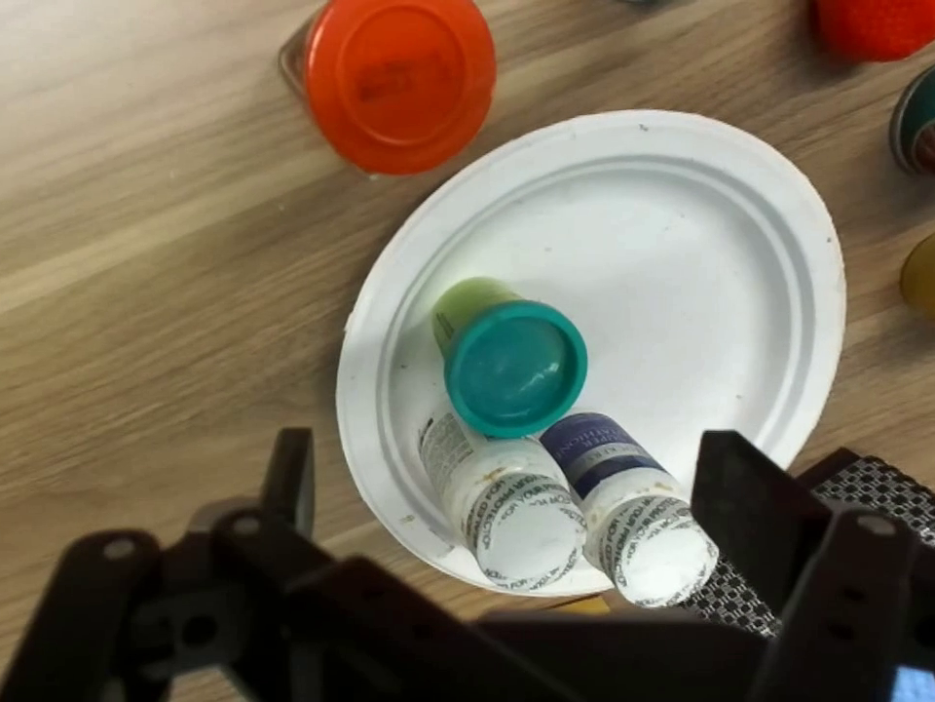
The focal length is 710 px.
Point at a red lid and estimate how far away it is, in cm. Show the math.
Position in the image: (401, 52)
Endpoints: (306, 87), (493, 87)
Apparent span = 493 - 306 = 187 px
Physical span ≈ 4.3 cm
Depth = focal length · physical span / apparent span = 710 · 4.3 / 187 = 16.3 cm
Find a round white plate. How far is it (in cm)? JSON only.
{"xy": [639, 215], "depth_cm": 29.1}
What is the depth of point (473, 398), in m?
0.256
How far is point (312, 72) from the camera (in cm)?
15.8
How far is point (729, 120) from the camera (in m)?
0.284
